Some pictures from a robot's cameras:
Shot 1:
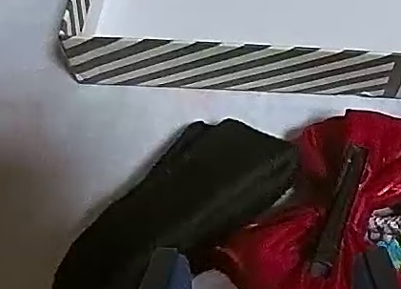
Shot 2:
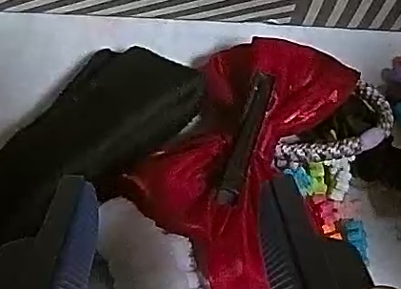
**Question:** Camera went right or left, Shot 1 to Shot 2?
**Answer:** right

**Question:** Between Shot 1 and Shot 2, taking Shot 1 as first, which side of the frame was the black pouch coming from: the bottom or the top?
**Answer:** the bottom

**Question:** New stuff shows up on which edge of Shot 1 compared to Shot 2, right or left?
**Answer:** left

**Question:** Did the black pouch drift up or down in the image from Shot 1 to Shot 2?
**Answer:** up

